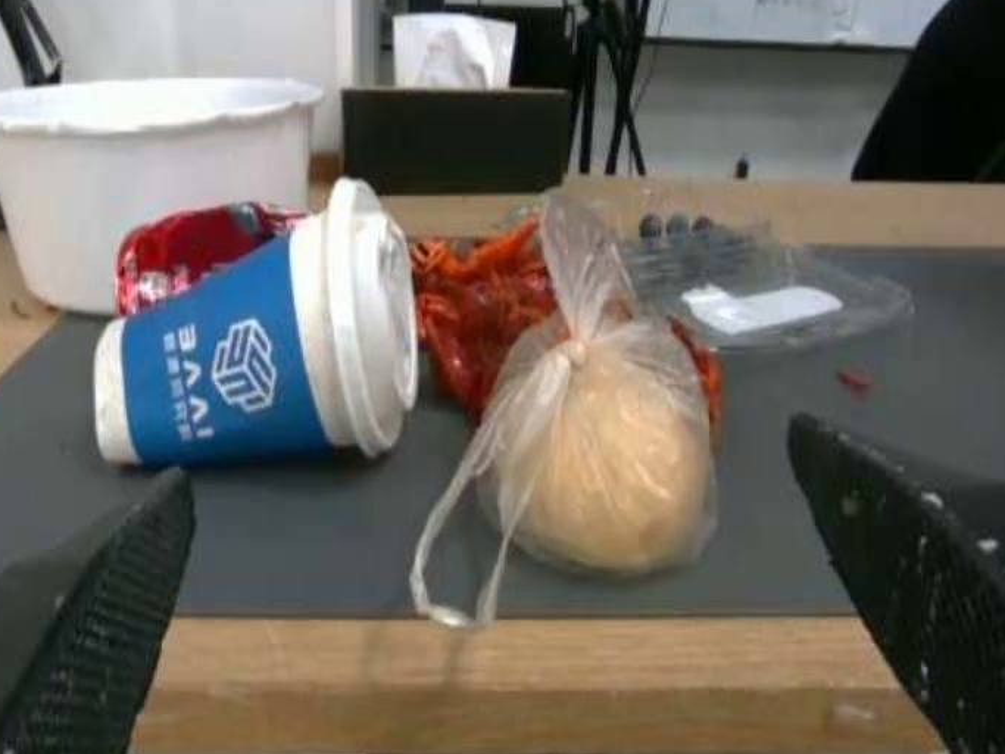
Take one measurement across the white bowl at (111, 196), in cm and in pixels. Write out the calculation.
Real size ~ 18.0 cm
Endpoints: (2, 206), (306, 180)
Size in the image = sqrt((306 - 2)**2 + (206 - 180)**2) = 305 px
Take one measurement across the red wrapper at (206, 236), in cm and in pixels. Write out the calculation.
Real size ~ 8.1 cm
Endpoints: (116, 279), (272, 206)
Size in the image = sqrt((272 - 116)**2 + (279 - 206)**2) = 172 px
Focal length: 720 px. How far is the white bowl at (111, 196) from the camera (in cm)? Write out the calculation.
Depth = focal length * real size / size in the image = 720 * 18.0 / 305 = 42.5 cm
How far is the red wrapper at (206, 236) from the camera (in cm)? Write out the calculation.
Depth = focal length * real size / size in the image = 720 * 8.1 / 172 = 33.9 cm
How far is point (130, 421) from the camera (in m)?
0.29
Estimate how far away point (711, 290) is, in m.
0.48
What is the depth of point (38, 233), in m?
0.42
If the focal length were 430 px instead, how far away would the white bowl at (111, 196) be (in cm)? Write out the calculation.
Depth = focal length * real size / size in the image = 430 * 18.0 / 305 = 25.4 cm
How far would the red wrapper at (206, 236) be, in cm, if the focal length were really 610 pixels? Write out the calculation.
Depth = focal length * real size / size in the image = 610 * 8.1 / 172 = 28.7 cm
